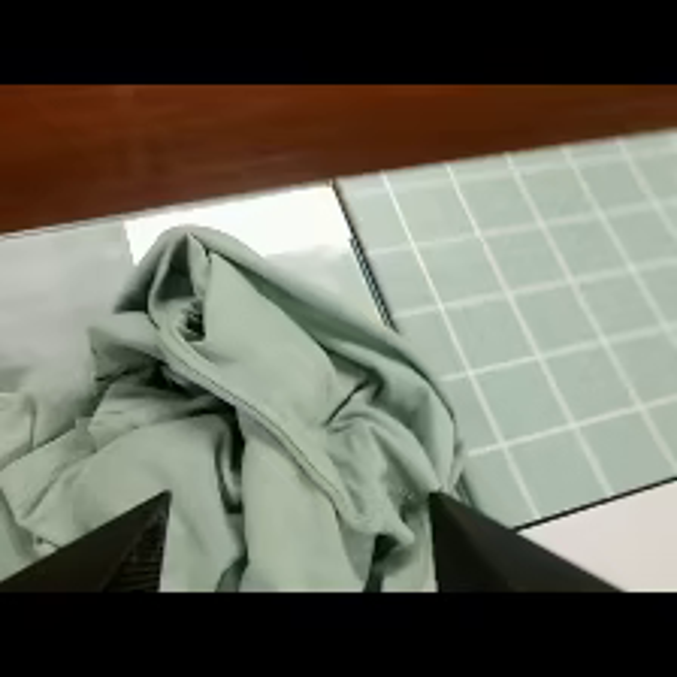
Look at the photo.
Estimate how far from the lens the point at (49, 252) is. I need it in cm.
43.7 centimetres

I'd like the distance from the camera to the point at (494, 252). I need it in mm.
497 millimetres

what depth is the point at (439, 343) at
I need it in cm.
45.8 centimetres

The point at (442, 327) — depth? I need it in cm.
46.3 centimetres

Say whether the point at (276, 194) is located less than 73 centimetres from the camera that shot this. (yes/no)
yes

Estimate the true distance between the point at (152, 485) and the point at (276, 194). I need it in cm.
24.2 centimetres

